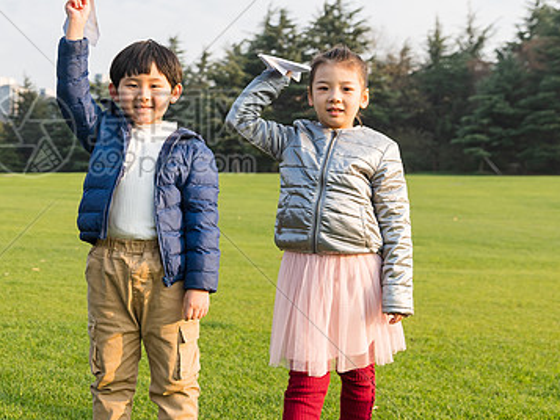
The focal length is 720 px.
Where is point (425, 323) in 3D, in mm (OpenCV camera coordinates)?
(1249, 996, 7083)

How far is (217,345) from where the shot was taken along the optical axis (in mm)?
5712

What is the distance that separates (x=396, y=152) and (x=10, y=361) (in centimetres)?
309

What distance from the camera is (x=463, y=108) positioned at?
4689 cm

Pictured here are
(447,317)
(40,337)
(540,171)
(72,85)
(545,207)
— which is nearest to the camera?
(72,85)

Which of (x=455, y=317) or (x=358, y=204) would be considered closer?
(x=358, y=204)

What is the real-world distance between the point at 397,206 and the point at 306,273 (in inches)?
18.8

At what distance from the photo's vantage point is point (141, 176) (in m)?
2.94

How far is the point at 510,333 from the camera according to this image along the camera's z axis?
6.90 meters

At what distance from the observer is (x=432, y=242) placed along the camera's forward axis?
46.5 feet

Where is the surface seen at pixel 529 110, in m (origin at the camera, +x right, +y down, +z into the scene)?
(13.40, -5.69, 43.50)

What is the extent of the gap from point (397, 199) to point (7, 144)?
42772mm

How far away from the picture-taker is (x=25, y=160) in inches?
1659

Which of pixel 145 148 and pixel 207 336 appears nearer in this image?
pixel 145 148

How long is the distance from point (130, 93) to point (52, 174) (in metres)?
33.8

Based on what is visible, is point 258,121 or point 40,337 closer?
point 258,121

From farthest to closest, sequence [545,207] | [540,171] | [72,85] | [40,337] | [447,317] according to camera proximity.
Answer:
[540,171] → [545,207] → [447,317] → [40,337] → [72,85]

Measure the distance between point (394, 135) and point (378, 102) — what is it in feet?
7.11

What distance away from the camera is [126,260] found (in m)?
2.91

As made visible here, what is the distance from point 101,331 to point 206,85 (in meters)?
39.4

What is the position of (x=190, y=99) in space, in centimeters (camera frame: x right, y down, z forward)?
(-504, -625, 4047)

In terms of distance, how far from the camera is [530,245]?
47.3 ft

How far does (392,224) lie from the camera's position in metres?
3.22
